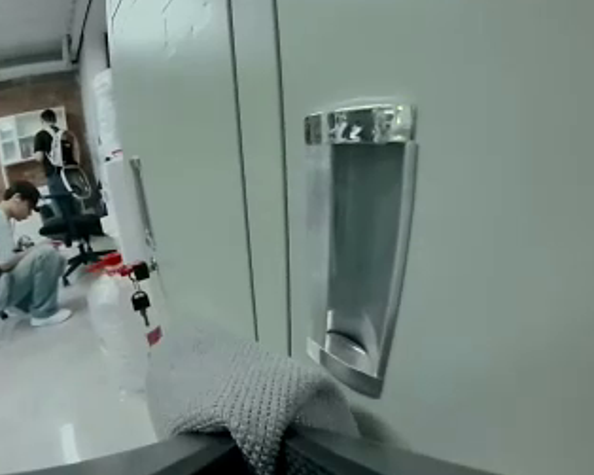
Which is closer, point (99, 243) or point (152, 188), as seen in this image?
point (152, 188)

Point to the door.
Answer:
(579,169)

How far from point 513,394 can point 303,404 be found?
0.232 feet

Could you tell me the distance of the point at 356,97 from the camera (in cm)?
8.9

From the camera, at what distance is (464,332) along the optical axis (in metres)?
0.078

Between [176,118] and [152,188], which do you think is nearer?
[176,118]

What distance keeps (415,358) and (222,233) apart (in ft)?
0.424

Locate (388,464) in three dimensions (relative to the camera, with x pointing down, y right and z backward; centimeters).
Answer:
(6.1, 2.7, -6.3)

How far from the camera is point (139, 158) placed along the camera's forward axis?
0.280 meters

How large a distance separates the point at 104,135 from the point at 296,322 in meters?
1.852

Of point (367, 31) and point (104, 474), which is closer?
point (104, 474)

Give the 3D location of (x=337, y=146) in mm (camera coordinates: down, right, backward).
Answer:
(-31, 14, -99)

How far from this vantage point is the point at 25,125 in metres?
3.367

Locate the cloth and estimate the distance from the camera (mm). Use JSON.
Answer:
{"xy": [244, 407], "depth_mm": 87}

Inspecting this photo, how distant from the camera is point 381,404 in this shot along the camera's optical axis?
0.107m

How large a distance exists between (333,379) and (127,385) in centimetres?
108.8

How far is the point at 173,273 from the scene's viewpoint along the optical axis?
0.281 meters

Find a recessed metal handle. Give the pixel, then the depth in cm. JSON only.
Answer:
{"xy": [362, 237], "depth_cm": 10.0}

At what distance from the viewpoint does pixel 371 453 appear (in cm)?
7.0

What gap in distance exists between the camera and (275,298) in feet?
0.484
